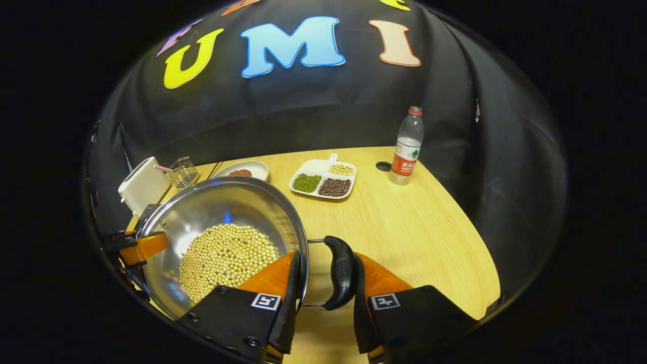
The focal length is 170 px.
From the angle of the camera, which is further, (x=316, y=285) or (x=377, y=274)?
(x=316, y=285)

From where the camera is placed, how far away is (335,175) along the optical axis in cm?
42.6

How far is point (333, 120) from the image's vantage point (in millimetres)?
530

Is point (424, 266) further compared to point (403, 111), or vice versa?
point (403, 111)

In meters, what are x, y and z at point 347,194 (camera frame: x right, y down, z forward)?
(0.050, 0.021, 0.364)

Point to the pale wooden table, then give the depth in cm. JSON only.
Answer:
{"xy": [404, 227], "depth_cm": 29.0}

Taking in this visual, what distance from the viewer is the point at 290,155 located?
574 millimetres

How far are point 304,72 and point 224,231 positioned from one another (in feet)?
1.799

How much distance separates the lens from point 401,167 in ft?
1.212

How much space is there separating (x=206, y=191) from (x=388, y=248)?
0.328 m

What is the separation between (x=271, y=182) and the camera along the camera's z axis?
0.444 meters

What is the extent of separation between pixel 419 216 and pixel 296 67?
1.972 ft

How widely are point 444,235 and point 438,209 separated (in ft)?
0.267

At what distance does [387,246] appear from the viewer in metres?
0.261

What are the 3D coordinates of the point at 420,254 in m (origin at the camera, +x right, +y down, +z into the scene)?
(0.172, 0.140, 0.235)

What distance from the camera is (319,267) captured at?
236 mm

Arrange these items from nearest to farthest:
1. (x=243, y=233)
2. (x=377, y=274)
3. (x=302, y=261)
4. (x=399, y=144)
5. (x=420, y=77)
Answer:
(x=377, y=274), (x=302, y=261), (x=243, y=233), (x=399, y=144), (x=420, y=77)

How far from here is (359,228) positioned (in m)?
0.302
